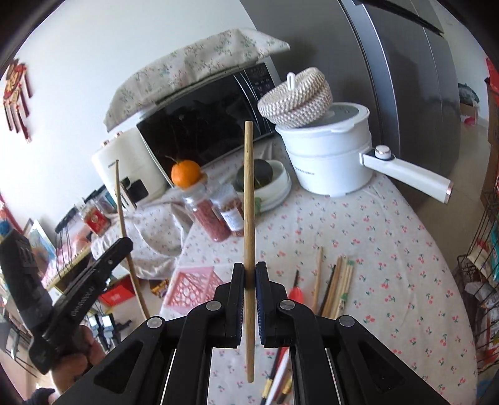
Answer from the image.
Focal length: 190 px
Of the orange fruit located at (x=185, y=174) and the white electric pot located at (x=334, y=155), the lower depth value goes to the white electric pot.
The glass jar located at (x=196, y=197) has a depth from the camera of 0.402 metres.
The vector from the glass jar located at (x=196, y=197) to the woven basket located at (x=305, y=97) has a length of 0.303 metres.
